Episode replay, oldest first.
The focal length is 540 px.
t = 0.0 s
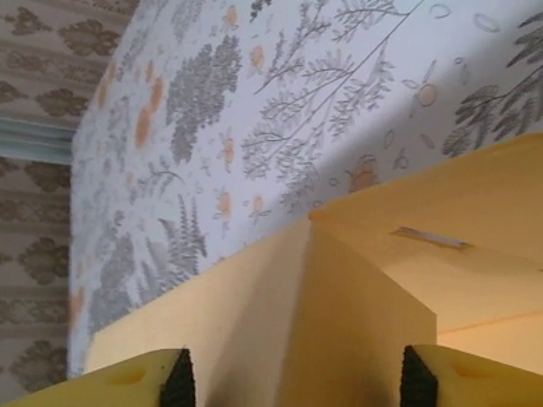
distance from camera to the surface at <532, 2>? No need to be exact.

Estimated at 0.17 meters.

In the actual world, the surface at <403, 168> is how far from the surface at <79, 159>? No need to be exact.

Somewhere around 0.60 meters.

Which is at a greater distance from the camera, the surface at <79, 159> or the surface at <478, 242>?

My answer is the surface at <79, 159>.

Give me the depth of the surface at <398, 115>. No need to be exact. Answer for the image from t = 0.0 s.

Around 0.22 meters.

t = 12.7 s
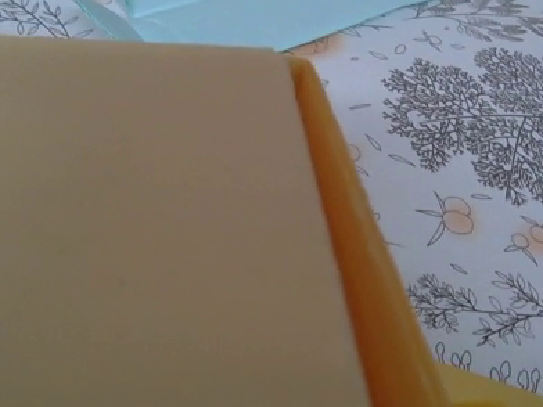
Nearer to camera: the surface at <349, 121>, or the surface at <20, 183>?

Looks like the surface at <20, 183>.

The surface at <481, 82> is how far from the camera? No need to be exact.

Roughly 0.22 meters.

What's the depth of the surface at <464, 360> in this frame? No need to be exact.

Maybe 0.16 meters.

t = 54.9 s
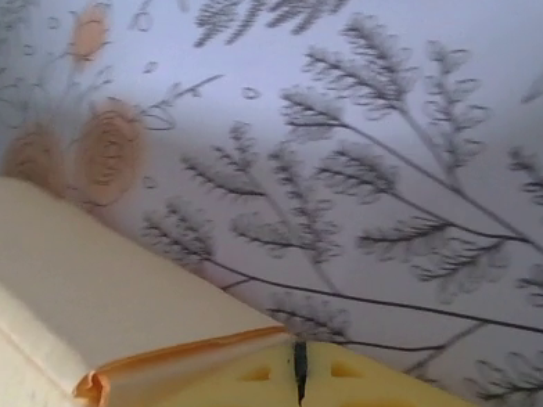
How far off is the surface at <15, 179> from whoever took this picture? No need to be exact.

Approximately 0.18 meters.

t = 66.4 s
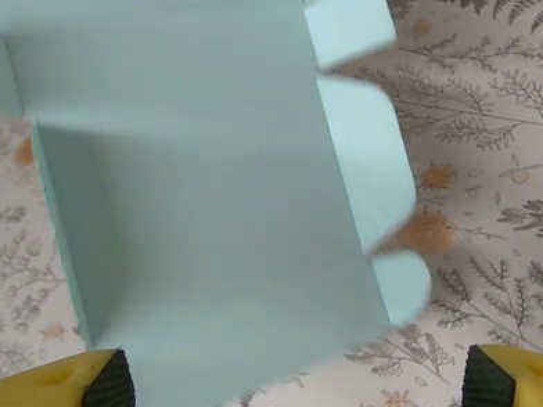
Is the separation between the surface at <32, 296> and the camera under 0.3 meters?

no

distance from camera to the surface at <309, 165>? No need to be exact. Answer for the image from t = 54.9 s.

The depth is 0.11 meters.

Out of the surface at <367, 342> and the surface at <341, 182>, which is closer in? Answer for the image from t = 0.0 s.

The surface at <367, 342>.

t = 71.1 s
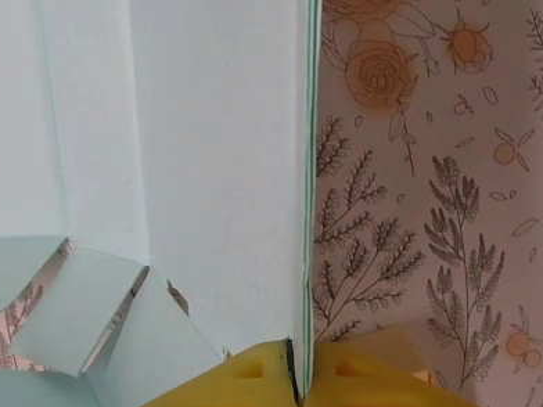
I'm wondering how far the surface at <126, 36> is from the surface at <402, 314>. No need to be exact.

Around 0.16 meters, point to point.

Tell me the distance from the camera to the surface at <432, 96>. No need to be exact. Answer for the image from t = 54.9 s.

Depth: 0.09 meters.

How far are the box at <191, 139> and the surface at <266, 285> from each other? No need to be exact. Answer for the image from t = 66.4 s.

About 0.08 meters, straight-line.

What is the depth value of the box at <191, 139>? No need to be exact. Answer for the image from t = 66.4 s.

Somewhere near 0.25 meters.

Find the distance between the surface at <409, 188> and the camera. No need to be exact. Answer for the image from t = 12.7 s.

Around 0.18 meters.

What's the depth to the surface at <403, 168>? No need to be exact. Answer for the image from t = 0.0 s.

It's about 0.22 meters away.

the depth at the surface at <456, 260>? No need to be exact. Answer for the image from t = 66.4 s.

I'd estimate 0.31 meters.

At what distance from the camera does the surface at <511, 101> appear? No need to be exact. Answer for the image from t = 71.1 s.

Approximately 0.22 meters.

